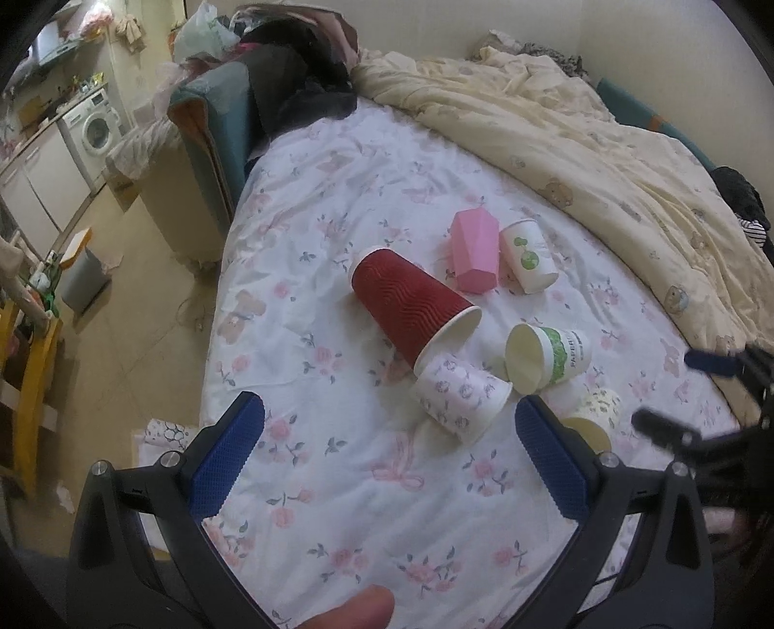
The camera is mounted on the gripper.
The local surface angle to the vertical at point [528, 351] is 0 deg.
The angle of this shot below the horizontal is 59 deg.
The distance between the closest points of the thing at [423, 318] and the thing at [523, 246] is 4.6 inches.
